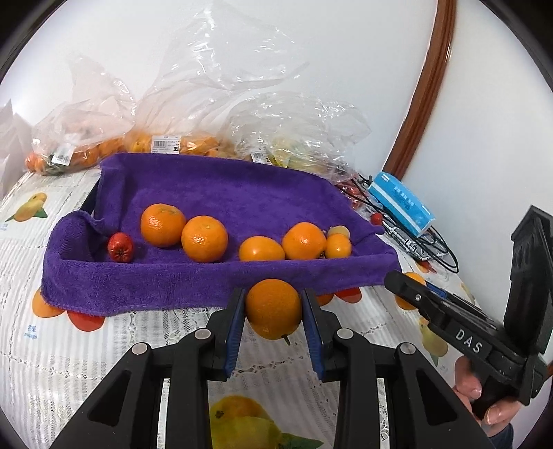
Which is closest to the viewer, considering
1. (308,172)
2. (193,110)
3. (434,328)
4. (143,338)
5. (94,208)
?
(434,328)

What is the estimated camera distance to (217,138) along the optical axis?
1.068 ft

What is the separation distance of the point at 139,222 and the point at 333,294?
211 millimetres

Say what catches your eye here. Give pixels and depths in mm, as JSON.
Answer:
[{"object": "purple towel", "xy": [172, 286], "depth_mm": 126}, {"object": "small red fruit", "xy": [120, 247], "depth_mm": 134}]

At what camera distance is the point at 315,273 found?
0.174 metres

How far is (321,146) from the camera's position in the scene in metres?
0.325

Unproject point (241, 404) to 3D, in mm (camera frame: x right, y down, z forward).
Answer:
(-19, 103, 102)

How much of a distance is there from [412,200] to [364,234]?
0.691 feet

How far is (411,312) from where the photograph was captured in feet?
0.698

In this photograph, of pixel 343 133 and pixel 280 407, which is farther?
pixel 343 133

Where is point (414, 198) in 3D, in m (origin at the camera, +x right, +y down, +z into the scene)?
(0.298, -0.086, 0.370)

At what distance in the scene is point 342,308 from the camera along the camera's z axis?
19.3 centimetres

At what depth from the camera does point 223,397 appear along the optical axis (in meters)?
0.102

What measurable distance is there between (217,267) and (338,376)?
3.90 inches

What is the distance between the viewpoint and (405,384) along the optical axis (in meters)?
0.046

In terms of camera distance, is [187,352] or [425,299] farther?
[425,299]

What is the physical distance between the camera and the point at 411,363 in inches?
2.11

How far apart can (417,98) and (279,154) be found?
566 millimetres
